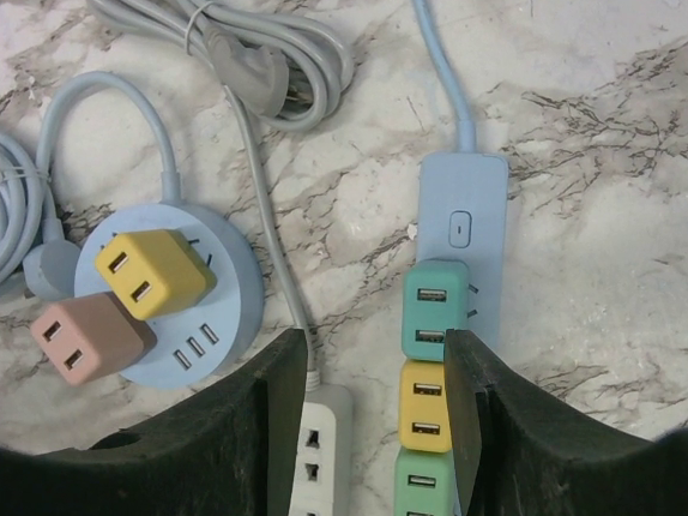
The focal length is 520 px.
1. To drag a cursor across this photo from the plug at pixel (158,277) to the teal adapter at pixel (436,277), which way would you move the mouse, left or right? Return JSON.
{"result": "right"}
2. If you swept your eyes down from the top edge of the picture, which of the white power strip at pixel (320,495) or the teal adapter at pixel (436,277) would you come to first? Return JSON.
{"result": "the teal adapter"}
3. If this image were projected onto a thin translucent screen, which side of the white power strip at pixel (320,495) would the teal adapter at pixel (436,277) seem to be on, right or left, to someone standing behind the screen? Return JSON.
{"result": "left"}
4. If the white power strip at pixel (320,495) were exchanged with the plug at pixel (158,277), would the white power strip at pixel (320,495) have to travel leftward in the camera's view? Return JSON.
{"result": "yes"}
